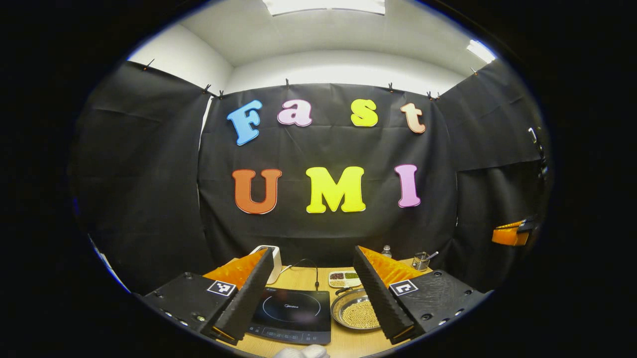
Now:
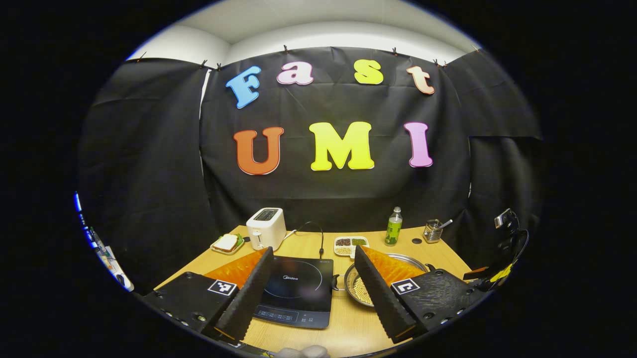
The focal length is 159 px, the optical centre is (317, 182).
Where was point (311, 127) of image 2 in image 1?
[308, 171]
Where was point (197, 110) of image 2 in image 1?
[197, 140]
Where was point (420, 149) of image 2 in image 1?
[409, 191]
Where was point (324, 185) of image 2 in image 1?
[319, 226]
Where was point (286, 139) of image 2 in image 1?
[284, 182]
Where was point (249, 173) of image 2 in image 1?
[246, 211]
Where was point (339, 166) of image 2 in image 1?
[333, 209]
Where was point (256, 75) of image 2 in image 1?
[257, 111]
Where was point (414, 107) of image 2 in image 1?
[405, 148]
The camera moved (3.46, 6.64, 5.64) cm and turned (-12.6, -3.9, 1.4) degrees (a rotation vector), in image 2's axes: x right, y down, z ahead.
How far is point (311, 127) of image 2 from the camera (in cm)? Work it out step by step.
In image 1: (308, 171)
Lens distortion: too large to triangulate
Depth ~ 80.1 cm
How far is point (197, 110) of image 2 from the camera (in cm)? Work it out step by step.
In image 1: (197, 140)
Lens distortion: too large to triangulate
Depth ~ 74.1 cm
